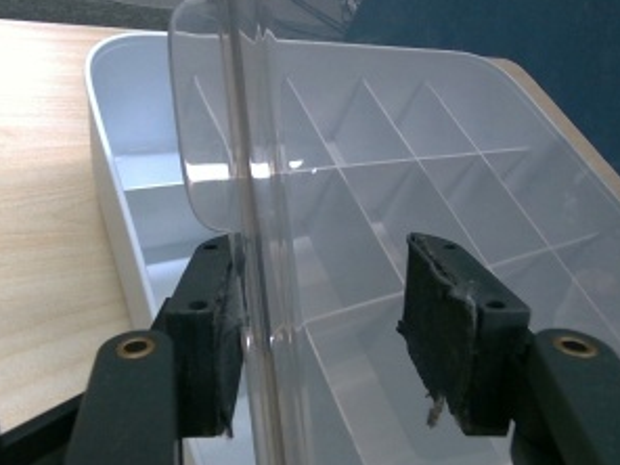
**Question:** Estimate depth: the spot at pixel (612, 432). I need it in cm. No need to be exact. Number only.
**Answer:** 5

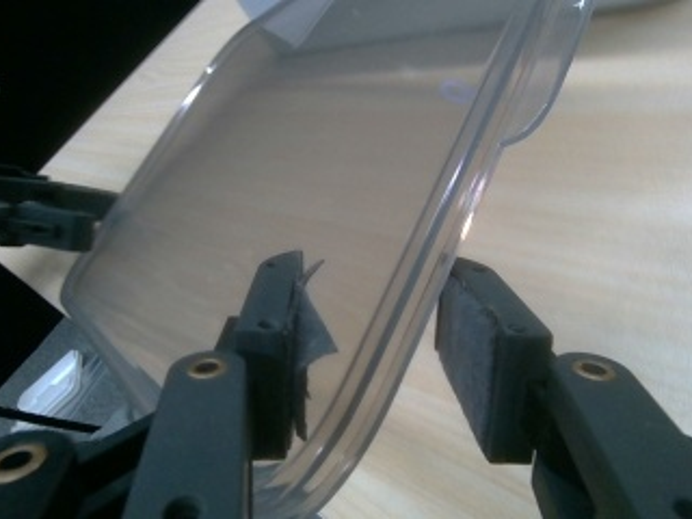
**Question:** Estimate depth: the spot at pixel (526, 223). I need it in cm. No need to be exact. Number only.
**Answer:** 19

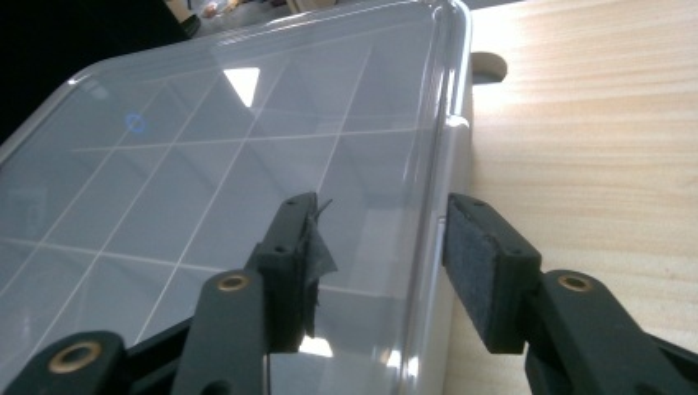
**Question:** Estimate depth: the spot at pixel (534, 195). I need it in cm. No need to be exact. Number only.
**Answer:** 20

